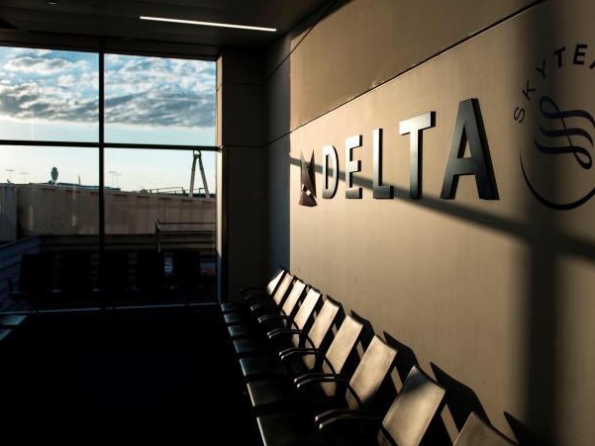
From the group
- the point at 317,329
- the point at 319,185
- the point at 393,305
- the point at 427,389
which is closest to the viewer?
the point at 427,389

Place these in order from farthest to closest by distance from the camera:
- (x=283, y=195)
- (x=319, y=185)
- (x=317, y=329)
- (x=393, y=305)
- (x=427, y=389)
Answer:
(x=283, y=195)
(x=319, y=185)
(x=317, y=329)
(x=393, y=305)
(x=427, y=389)

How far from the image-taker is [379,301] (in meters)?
3.73

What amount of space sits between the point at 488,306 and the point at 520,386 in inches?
15.3

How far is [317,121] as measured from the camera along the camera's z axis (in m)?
5.13

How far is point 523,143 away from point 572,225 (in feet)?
1.47

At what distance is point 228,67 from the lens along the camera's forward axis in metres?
7.64

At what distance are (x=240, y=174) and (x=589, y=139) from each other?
20.2 ft

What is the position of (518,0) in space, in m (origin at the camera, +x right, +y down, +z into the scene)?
(0.96, -0.97, 2.27)

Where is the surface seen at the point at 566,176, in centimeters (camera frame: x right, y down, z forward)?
(103, -18, 198)

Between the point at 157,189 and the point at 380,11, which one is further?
the point at 157,189

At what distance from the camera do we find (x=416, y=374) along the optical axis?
2.65m

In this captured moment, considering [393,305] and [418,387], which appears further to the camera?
[393,305]

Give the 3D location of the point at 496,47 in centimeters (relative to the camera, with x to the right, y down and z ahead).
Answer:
(92, -81, 240)

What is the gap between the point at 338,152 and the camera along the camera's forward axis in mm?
4566

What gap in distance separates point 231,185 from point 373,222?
4176mm

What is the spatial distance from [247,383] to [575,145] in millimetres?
2685

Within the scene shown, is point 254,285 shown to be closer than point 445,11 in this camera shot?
No

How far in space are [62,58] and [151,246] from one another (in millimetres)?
2933

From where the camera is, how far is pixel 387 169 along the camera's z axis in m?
3.55

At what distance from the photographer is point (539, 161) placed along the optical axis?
213 cm

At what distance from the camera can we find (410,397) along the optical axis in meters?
2.59

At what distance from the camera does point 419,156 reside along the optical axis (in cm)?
306
